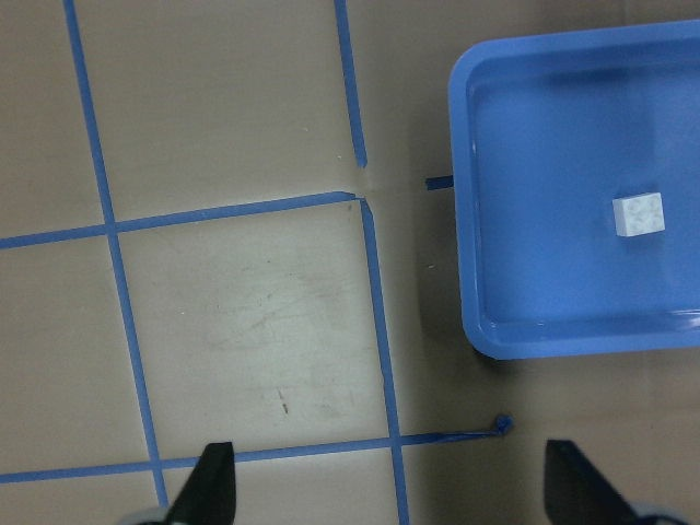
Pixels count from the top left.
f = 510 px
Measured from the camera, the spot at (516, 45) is 403 millimeters away.
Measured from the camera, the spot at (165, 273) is 479 millimeters away.
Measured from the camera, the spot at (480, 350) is 441 millimeters away.
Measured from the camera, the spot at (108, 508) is 516 millimeters away.
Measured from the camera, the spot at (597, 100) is 433 millimeters away.
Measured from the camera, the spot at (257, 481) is 503 millimeters away.
